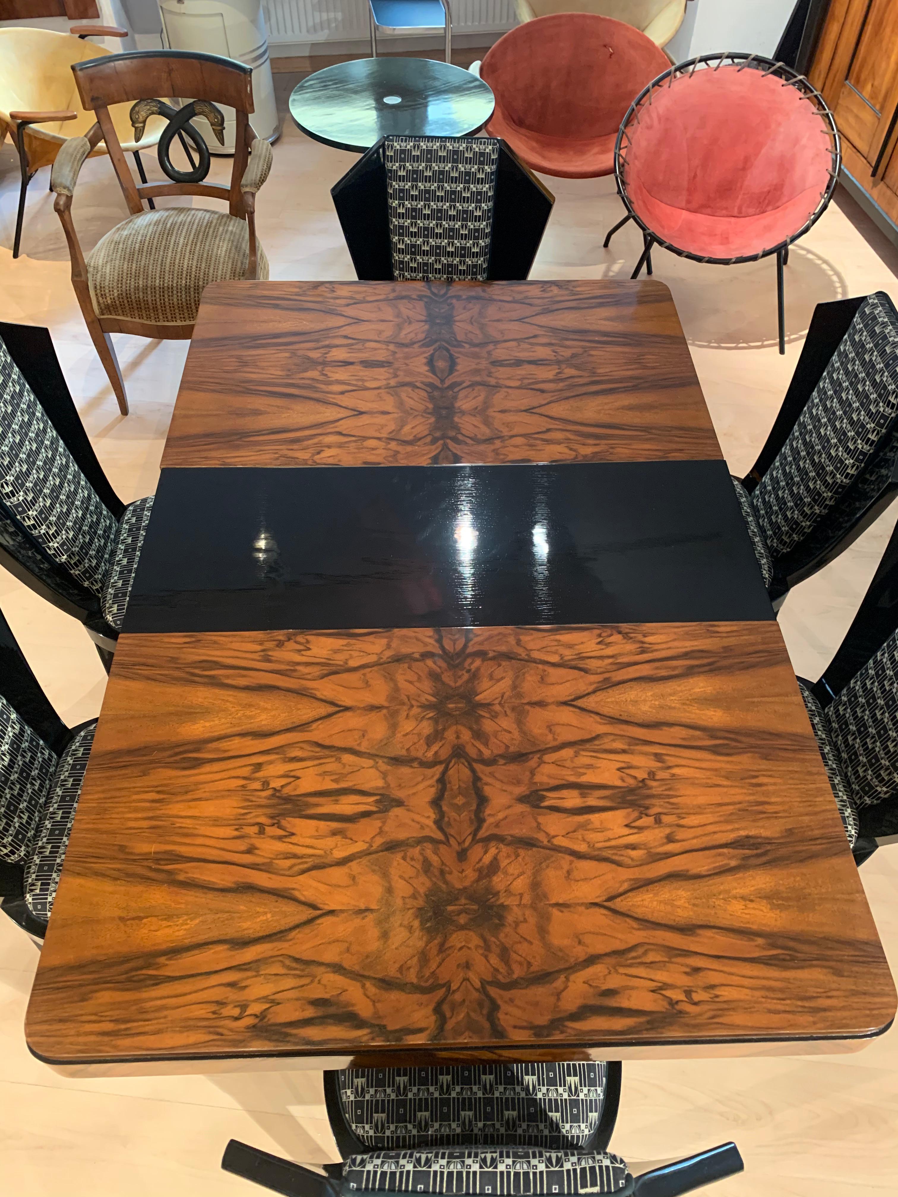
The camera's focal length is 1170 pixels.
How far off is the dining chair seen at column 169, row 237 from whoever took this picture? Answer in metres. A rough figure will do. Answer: ~2.97 m
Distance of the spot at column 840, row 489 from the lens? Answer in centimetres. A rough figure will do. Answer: ~221 cm
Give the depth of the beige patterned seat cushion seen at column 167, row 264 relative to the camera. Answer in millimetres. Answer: ~2925 mm
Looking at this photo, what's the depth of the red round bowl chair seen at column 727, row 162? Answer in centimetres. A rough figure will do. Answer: ~331 cm
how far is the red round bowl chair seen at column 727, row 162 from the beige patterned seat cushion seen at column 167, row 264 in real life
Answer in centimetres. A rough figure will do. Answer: ~159 cm
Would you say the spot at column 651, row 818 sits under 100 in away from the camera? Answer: yes
